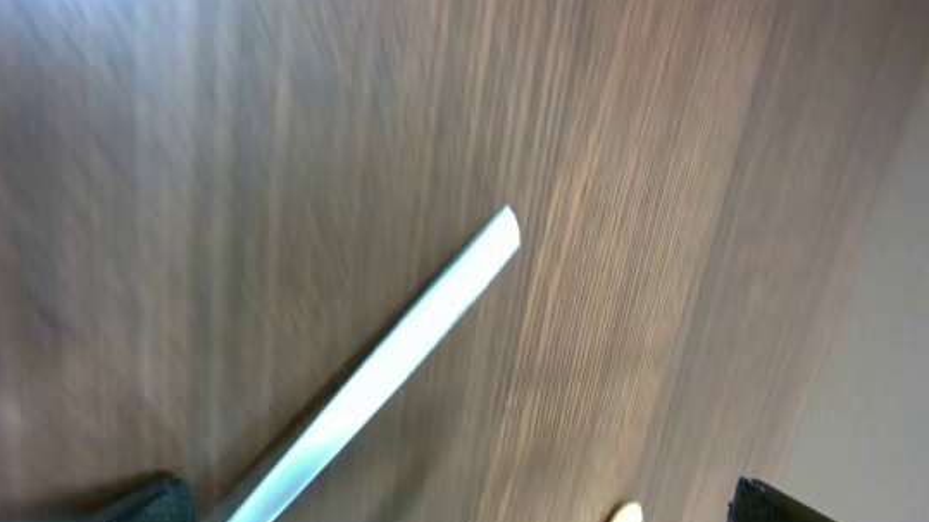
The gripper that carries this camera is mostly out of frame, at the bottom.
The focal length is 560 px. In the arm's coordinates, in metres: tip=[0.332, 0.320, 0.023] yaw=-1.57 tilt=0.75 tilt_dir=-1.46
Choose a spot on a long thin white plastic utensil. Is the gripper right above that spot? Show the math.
Long thin white plastic utensil: pixel (417, 333)
Spot straight below the gripper: (341, 415)
Error right in the picture ≈ 0.021 m
Error up in the picture ≈ 0.014 m
Picture right, in the arm's axes = (cos(yaw), sin(yaw)) = (cos(-1.57), sin(-1.57)) = (0.001, -1.000)
Picture up, in the arm's axes = (-sin(yaw), cos(yaw)) = (1.000, 0.001)
Move = error right × picture right + error up × picture up = 0.021 × (0.001, -1.000) + 0.014 × (1.000, 0.001) = (0.014, -0.021) m
Target = tip + move = (0.332, 0.320) + (0.014, -0.021) = (0.346, 0.299) m
Distance to move = √(0.014² + (-0.021)²) = 0.025 m
Lined up (within 0.02 m)? 0.025 ≥ 0.02, so no
